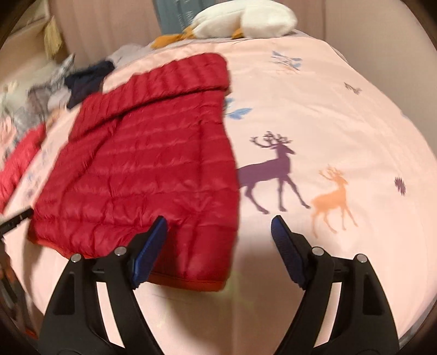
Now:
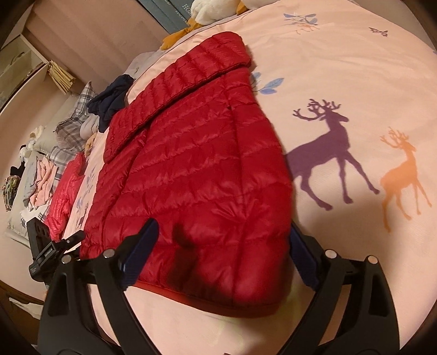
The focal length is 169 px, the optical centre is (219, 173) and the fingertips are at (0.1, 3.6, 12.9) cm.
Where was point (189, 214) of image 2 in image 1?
[152, 200]
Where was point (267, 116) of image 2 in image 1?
[229, 136]
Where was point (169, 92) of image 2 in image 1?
[149, 92]
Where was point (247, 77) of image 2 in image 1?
[221, 100]
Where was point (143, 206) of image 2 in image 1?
[107, 188]
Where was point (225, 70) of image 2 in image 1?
[204, 88]
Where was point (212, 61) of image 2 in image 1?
[195, 77]
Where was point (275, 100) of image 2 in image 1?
[239, 125]
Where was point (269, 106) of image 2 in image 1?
[233, 129]
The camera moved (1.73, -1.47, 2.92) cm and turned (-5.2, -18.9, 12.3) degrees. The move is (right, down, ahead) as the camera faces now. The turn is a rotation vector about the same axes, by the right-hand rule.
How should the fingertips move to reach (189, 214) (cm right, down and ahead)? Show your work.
Match in image 1: (152, 200)
Lens distortion: too large to triangulate
Estimated depth ≈ 13.0 cm
Right of the camera = (x - centre x) * depth / focal length = (189 - 219) * 13.0 / 169 = -2.3 cm
Down from the camera = (y - centre y) * depth / focal length = (214 - 173) * 13.0 / 169 = 3.2 cm
Offset = (right, down, depth) - fingertips = (-2.3, 3.2, 13.0) - (0.1, 3.6, 12.9) = (-2.4, -0.4, 0.1) cm
If I closed now, would that point be between the fingertips? maybe
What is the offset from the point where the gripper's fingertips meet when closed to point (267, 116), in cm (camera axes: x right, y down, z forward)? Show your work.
Match in image 1: (229, 136)
Lens distortion: too large to triangulate
Estimated depth ≈ 17.0 cm
Right of the camera ≈ 5.2 cm
Down from the camera ≈ -6.2 cm
Offset = (right, down, depth) - fingertips = (5.2, -6.2, 17.0) - (0.1, 3.6, 12.9) = (5.1, -9.8, 4.1) cm
If I closed now, would that point be between the fingertips? no
